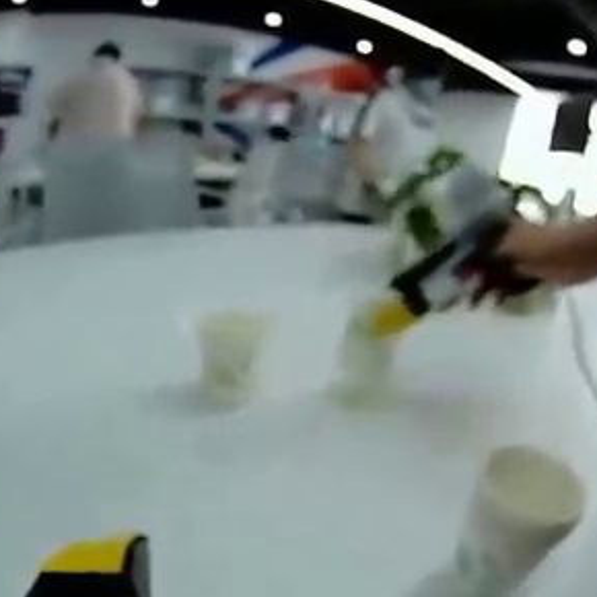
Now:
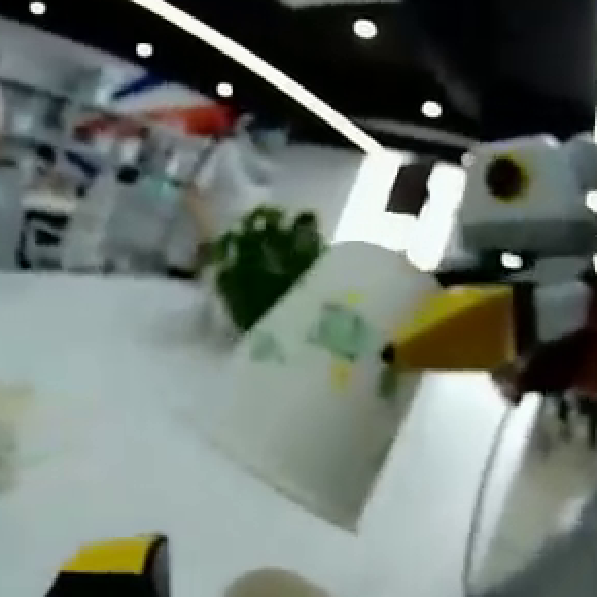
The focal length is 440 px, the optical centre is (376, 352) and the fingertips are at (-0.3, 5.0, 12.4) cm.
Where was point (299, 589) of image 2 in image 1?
[539, 459]
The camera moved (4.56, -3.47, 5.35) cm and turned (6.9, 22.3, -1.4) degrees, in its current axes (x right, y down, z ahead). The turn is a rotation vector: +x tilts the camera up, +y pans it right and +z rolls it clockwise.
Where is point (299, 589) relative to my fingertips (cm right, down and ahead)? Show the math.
Same point in image 1: (539, 459)
Lens distortion: too large to triangulate
Depth: about 22.8 cm
Right of the camera: about -4.5 cm
Down from the camera: about 13.9 cm
From the fingertips = (right, down, depth) - fingertips = (-4.5, 13.9, 22.8) - (-0.3, 5.0, 12.4) = (-4.2, 8.9, 10.4) cm
Between the fingers? no
